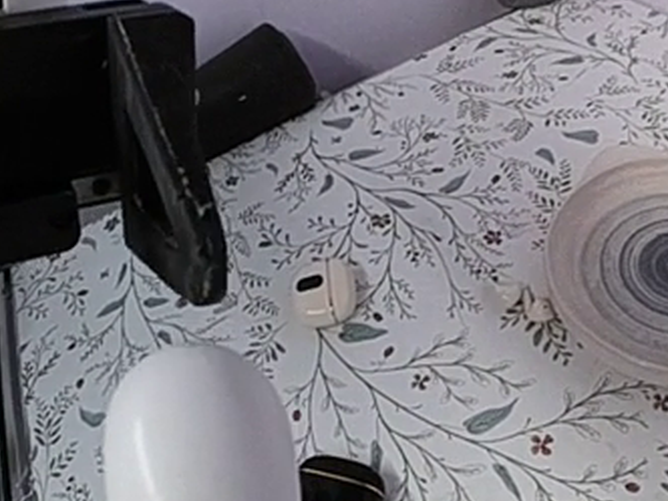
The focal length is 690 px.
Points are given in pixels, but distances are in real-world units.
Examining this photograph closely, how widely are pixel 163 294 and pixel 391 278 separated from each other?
0.184 metres

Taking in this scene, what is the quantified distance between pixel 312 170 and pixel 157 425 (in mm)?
535

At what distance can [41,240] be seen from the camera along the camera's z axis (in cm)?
17.5

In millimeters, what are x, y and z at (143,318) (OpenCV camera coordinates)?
(-149, 53, 522)

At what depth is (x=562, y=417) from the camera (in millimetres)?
371

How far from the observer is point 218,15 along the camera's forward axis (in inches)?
25.76

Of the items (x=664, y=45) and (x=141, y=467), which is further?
(x=664, y=45)

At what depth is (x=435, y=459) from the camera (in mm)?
374

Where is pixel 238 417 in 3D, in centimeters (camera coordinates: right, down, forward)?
(-1.1, 1.9, 7.6)

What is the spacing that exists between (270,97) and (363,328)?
280 mm

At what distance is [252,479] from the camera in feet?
0.239

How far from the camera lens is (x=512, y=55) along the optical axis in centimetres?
64.7

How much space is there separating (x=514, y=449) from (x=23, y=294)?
17.98 inches

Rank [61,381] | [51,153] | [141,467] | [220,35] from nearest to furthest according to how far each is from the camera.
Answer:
[141,467] < [51,153] < [61,381] < [220,35]

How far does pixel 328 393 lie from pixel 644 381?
0.195m

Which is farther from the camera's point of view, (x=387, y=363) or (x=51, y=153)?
(x=387, y=363)

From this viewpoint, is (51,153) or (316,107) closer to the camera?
(51,153)

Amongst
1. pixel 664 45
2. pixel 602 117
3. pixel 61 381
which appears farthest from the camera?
pixel 664 45

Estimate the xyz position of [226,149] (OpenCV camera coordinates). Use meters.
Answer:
(-0.103, -0.098, 0.658)

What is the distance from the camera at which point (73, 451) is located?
44.3 centimetres

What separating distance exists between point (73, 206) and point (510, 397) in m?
0.292

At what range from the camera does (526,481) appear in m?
0.350

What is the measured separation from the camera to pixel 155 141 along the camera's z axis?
0.441 ft
